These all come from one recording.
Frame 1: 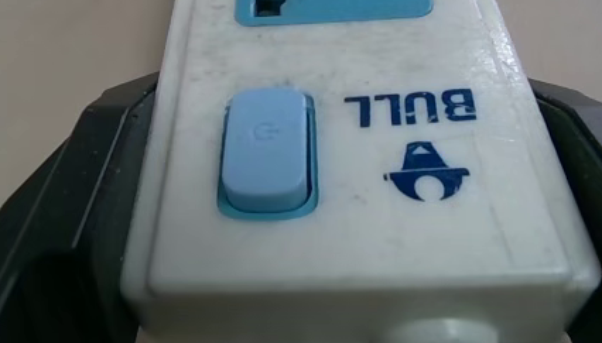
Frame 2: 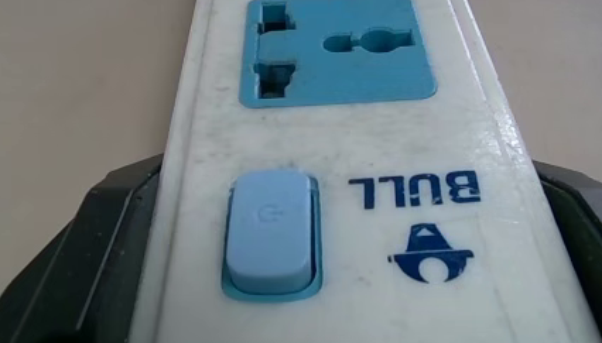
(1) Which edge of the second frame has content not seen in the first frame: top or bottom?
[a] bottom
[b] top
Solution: b
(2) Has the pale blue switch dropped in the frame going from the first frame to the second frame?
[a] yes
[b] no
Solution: a
